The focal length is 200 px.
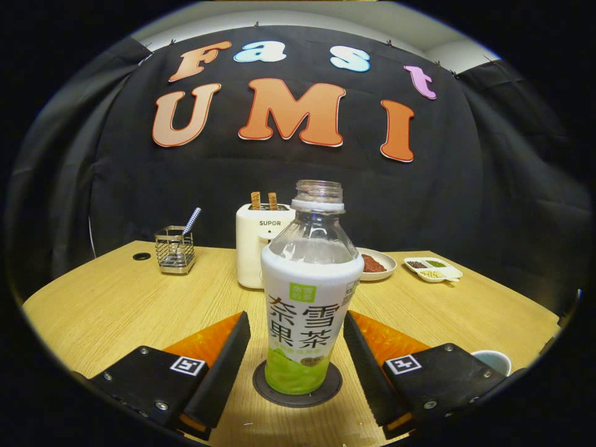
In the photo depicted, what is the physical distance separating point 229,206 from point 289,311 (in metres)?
0.57

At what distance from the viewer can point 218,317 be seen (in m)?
0.26

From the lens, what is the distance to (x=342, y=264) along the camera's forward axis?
0.10 metres

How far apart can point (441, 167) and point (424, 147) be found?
123 mm

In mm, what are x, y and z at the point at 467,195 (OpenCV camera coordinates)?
(785, -162, 689)

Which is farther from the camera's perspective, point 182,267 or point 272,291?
point 182,267

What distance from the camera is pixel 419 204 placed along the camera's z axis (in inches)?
26.37

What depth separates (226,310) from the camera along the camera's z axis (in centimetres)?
28.5

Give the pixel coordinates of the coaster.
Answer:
(298, 400)

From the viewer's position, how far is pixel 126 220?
600mm

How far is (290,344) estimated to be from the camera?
11.3 cm

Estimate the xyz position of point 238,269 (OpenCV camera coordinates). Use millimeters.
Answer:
(-110, 95, 352)

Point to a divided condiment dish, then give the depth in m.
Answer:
(433, 269), 0.425 m

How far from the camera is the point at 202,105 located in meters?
0.55

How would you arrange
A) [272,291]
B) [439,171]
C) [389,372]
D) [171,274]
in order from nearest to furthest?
[389,372] < [272,291] < [171,274] < [439,171]

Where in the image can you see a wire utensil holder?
(175, 249)

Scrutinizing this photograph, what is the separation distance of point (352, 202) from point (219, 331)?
1.965 ft

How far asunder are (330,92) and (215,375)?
2.650 feet

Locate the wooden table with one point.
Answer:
(112, 298)

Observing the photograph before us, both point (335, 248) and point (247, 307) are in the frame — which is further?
point (247, 307)

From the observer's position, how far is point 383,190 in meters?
0.65

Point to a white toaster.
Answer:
(257,251)
